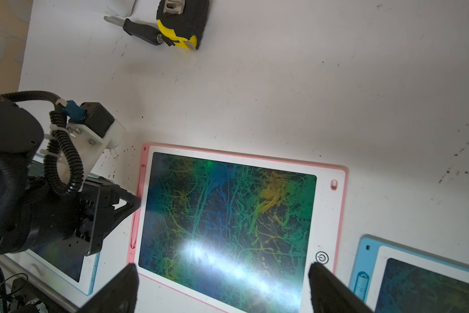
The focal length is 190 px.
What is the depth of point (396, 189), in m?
0.19
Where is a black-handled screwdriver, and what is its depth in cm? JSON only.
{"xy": [142, 31], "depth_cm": 29.7}
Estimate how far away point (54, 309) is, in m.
0.35
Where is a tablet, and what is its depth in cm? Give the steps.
Position in the image: (236, 219)
Edges: (132, 229), (335, 255)
Size in pixels = √((335 − 132)² + (255 − 229)²) = 205 px
Physical size ≈ 27.8 cm
Distance from the camera = focal length × physical size / size in pixels = 190 × 27.8 / 205 = 25.8 cm
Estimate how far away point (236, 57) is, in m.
0.26
